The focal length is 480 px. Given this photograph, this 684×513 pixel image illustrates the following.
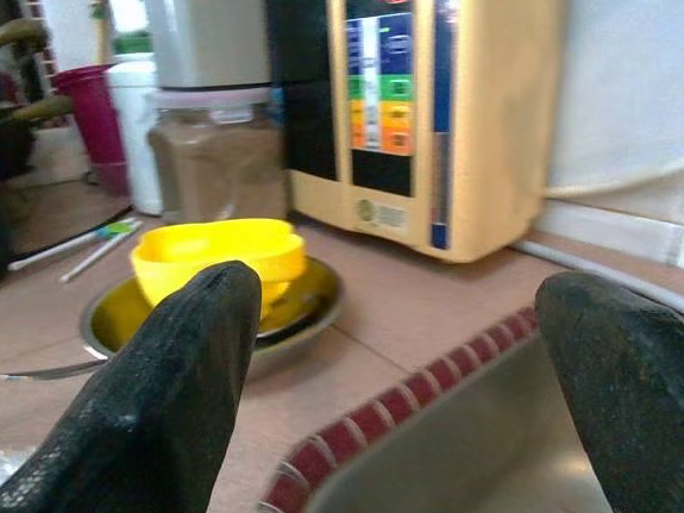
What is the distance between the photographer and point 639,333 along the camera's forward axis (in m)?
0.068

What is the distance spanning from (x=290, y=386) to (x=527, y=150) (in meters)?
0.256

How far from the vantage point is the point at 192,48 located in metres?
0.415

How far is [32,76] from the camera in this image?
1.888ft

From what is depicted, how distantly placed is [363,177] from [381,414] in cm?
21.0

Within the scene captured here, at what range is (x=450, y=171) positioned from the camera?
0.334 metres

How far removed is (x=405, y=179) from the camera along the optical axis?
0.363 m

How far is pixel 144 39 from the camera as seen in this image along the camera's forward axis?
1.627 feet

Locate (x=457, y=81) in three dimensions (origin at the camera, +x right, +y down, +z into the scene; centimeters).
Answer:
(7.5, -11.4, 30.9)

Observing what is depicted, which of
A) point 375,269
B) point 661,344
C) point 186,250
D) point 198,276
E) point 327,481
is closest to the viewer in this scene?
point 661,344

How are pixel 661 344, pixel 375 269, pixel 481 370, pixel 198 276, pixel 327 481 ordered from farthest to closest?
1. pixel 375 269
2. pixel 481 370
3. pixel 327 481
4. pixel 198 276
5. pixel 661 344

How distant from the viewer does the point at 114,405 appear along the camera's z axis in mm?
58

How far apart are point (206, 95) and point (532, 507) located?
0.419 m

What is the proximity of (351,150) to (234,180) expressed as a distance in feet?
0.382

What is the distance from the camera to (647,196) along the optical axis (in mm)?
382

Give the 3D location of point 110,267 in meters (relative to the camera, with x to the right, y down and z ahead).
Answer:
(-0.211, 0.010, 0.437)

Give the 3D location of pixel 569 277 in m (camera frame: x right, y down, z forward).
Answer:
(0.045, 0.004, 0.092)

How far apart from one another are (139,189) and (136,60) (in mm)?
140

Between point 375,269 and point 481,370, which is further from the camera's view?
point 375,269

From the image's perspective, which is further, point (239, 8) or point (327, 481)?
point (239, 8)

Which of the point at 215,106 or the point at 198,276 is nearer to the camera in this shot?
the point at 198,276

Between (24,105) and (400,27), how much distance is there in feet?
1.324

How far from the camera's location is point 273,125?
45.1 centimetres
